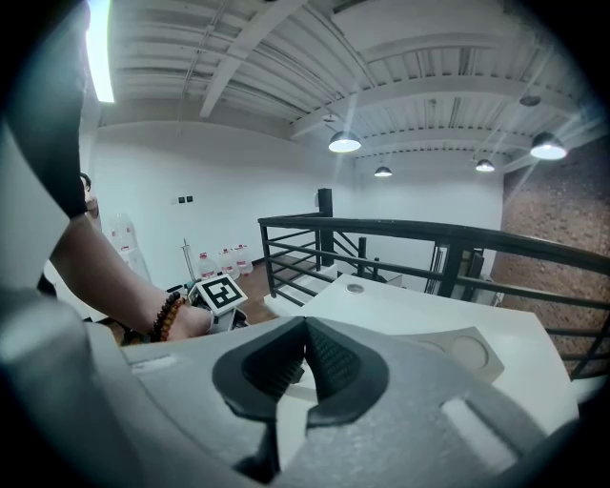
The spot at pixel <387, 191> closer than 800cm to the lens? yes
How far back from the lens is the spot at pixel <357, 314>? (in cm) 37.6cm
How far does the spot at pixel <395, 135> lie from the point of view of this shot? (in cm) 294.2cm
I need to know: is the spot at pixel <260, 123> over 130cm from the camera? yes
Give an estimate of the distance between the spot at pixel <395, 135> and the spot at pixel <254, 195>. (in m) 3.916m
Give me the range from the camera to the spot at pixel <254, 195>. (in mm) 2515mm
